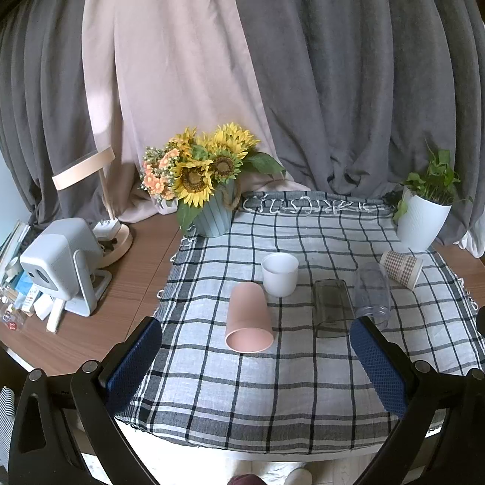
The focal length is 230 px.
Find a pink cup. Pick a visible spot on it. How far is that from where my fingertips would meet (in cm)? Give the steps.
Where the fingertips would meet: at (255, 313), depth ≈ 13.1 cm
Pink cup: at (255, 319), depth ≈ 32.8 cm
Ahead = object depth − fingertip depth = 32.8 − 13.1 = 19.7 cm
Right of the fingertips ≈ 0.0 cm
Down from the fingertips ≈ 6.2 cm
Straight-line distance = √(ahead² + right² + down²) = √(19.7² + 0.0² + 6.2²) = 20.7 cm
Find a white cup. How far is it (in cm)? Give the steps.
Location: (280, 266)
Edges: (276, 296), (281, 252)
Size in pixels = √((281 − 276)² + (296 − 252)²) = 44 px
Actual size ≈ 8.5 cm
Distance from the camera = focal length × actual size / size in pixels = 230 × 8.5 / 44 = 44.4 cm
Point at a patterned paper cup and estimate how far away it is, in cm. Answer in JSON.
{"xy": [404, 268], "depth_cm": 40.0}
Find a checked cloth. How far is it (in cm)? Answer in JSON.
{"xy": [303, 396], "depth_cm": 28.8}
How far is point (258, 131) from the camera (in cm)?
54.1
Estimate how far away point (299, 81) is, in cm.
41.2
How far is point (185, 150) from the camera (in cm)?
40.1
